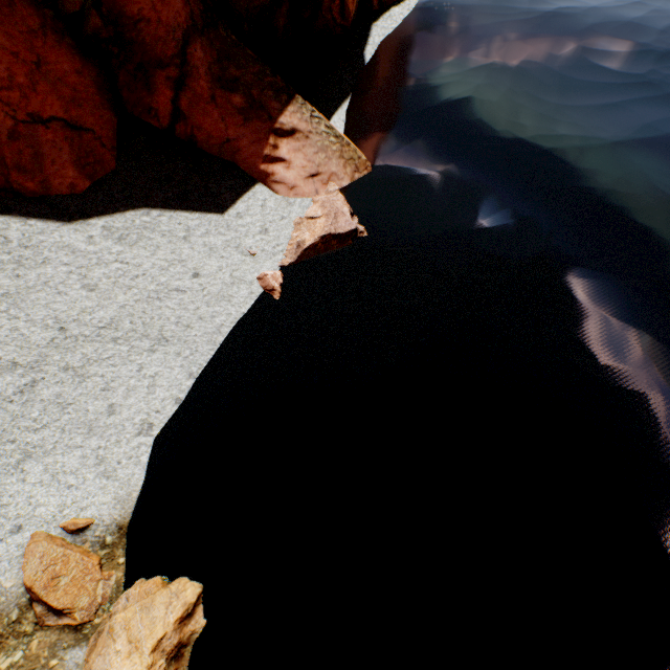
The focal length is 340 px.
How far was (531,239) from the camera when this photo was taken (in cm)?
951

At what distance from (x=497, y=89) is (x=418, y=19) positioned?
27.7 feet

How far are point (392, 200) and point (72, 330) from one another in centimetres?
927

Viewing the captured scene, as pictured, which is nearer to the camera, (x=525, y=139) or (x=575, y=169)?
(x=575, y=169)

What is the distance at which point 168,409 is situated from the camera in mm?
7293

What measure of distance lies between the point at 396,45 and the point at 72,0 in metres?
13.7

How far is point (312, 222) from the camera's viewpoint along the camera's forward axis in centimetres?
1005

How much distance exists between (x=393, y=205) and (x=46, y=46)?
10006 millimetres

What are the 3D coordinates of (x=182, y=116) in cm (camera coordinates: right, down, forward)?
(-454, -651, 998)

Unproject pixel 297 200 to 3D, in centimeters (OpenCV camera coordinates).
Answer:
(-117, -424, 1056)

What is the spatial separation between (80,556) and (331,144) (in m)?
12.2

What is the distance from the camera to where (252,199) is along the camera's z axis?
10.1 metres

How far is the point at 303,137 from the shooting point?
10867mm

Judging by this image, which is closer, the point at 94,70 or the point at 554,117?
the point at 94,70

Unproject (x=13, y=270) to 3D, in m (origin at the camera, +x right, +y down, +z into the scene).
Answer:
(-7.21, -1.44, 7.50)

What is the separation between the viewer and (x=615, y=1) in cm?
1834

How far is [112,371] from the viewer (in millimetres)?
7328

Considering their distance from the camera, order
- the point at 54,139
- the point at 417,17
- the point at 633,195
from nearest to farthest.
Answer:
the point at 54,139
the point at 633,195
the point at 417,17

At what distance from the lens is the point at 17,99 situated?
26.3ft

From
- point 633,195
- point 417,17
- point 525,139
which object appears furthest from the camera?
point 417,17

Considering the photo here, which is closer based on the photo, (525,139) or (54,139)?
(54,139)

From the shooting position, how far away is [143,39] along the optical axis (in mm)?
9484

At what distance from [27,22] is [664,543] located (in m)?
17.9
